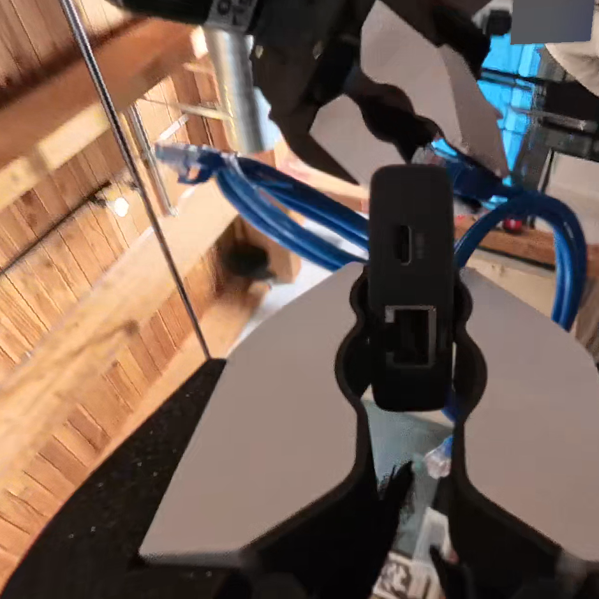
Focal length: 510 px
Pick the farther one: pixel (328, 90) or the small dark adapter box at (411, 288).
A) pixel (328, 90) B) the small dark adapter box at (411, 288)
A

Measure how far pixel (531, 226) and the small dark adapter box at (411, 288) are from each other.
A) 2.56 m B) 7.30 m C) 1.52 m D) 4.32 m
D

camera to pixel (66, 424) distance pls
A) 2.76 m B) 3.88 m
B

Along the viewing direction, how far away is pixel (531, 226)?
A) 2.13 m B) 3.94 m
B

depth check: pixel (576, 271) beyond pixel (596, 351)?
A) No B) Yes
A

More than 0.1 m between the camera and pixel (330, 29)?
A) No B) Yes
B

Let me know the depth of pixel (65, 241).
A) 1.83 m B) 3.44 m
B

